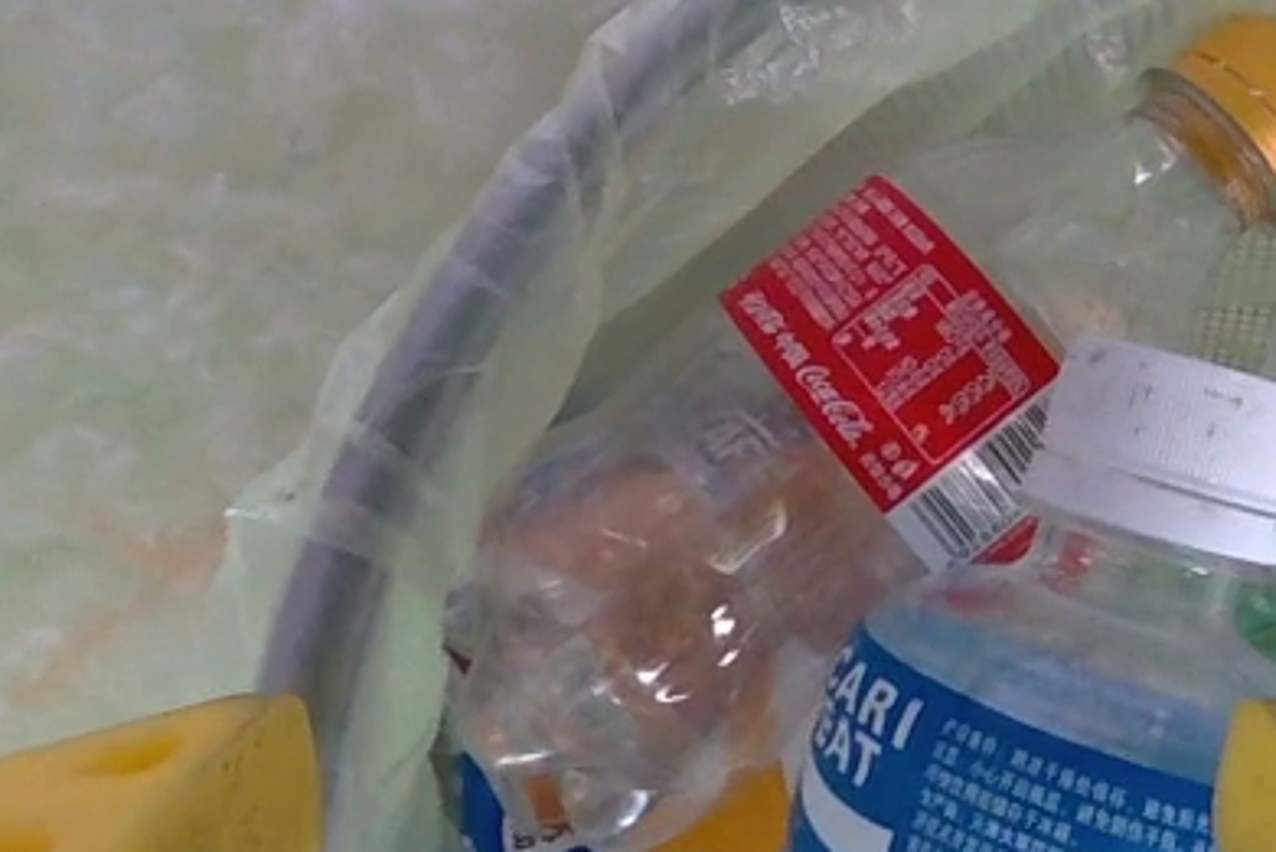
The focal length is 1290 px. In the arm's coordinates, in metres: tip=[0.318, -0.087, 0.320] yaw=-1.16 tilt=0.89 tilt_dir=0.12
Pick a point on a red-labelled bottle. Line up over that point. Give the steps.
Red-labelled bottle: at (788, 442)
Spot straight below the gripper: (419, 699)
Error right in the image ≈ 0.029 m
Error up in the image ≈ 0.035 m
Image right, in the arm's axes = (cos(yaw), sin(yaw)) = (cos(-1.16), sin(-1.16)) = (0.399, -0.917)
Image up, in the arm's axes = (-sin(yaw), cos(yaw)) = (0.917, 0.399)
Move = error right · image right + error up · image up = 0.029 · (0.399, -0.917) + 0.035 · (0.917, 0.399) = (0.044, -0.013) m
New position = tip + move = (0.318, -0.087) + (0.044, -0.013) = (0.362, -0.100) m
Length of the move = √(0.044² + (-0.013)²) = 0.046 m
Lined up before the move (within 0.02 m)? 0.046 ≥ 0.02, so no
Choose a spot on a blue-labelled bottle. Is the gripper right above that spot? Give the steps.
Blue-labelled bottle: at (1013, 804)
Spot straight below the gripper: (419, 699)
Error right in the image ≈ 0.037 m
Error up in the image ≈ -0.011 m
Image right, in the arm's axes = (cos(yaw), sin(yaw)) = (cos(-1.16), sin(-1.16)) = (0.399, -0.917)
Image up, in the arm's axes = (-sin(yaw), cos(yaw)) = (0.917, 0.399)
Move = error right · image right + error up · image up = 0.037 · (0.399, -0.917) + (-0.011) · (0.917, 0.399) = (0.005, -0.038) m
New position = tip + move = (0.318, -0.087) + (0.005, -0.038) = (0.323, -0.125) m
Length of the move = √(0.005² + (-0.038)²) = 0.038 m
Lined up (within 0.02 m)? 0.038 ≥ 0.02, so no
